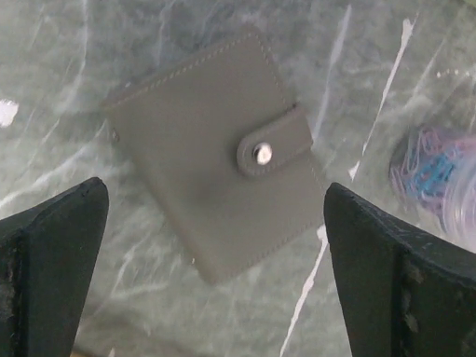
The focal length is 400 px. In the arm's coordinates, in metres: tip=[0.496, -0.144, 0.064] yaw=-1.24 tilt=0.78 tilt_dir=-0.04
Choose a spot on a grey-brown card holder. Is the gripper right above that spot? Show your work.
Grey-brown card holder: pixel (208, 121)
Where the gripper would land: (192, 166)
Offset right in the image ≈ 0.007 m
Offset up in the image ≈ 0.020 m
Image right, in the arm's axes = (cos(yaw), sin(yaw)) = (cos(-1.24), sin(-1.24)) = (0.325, -0.946)
Image up, in the arm's axes = (-sin(yaw), cos(yaw)) = (0.946, 0.325)
Move = offset right · image right + offset up · image up = 0.007 · (0.325, -0.946) + 0.020 · (0.946, 0.325) = (0.021, 0.000) m
New position = tip + move = (0.496, -0.144) + (0.021, 0.000) = (0.517, -0.144) m
Distance to move = √(0.021² + 0.000²) = 0.021 m
Lined up (within 0.02 m)? 0.021 ≥ 0.02, so no
